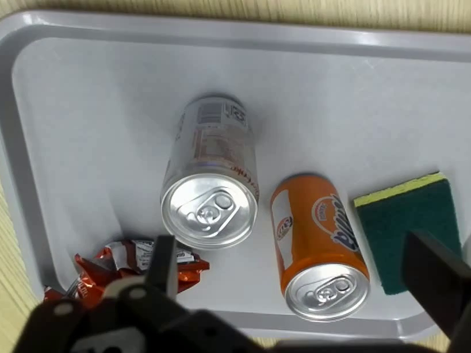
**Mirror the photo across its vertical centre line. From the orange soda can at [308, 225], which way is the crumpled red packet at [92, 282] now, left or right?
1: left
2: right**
2

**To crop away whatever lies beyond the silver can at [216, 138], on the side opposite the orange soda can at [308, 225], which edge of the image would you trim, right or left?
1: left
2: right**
1

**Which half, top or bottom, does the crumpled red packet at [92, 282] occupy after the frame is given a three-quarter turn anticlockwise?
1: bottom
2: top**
2

